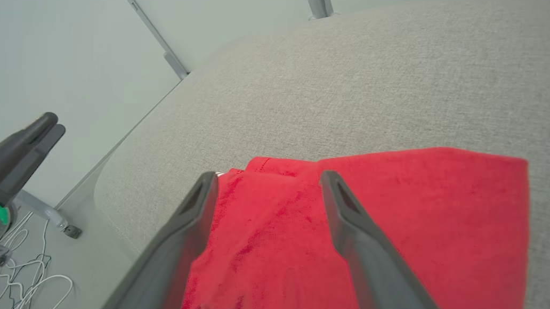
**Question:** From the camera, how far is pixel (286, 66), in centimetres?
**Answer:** Around 35.5 cm.

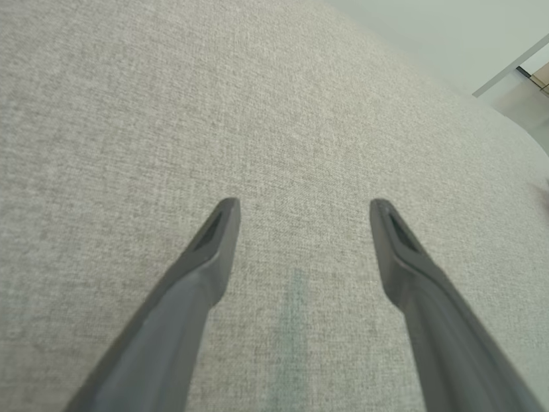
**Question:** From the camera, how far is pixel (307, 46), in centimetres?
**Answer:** Around 21.6 cm.

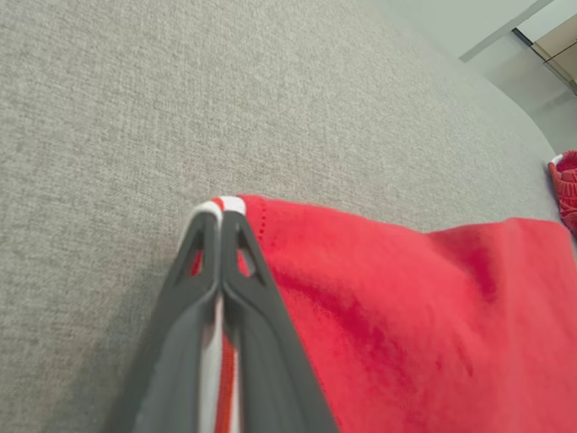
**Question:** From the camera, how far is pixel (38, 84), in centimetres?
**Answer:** Around 11.2 cm.

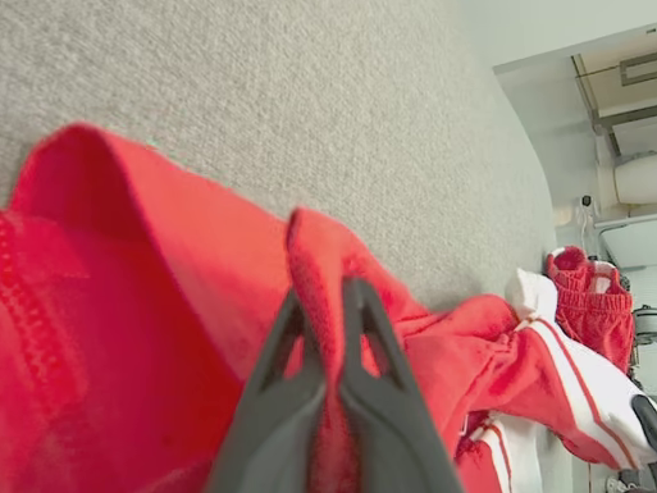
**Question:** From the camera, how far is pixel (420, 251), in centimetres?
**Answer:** Around 29.7 cm.

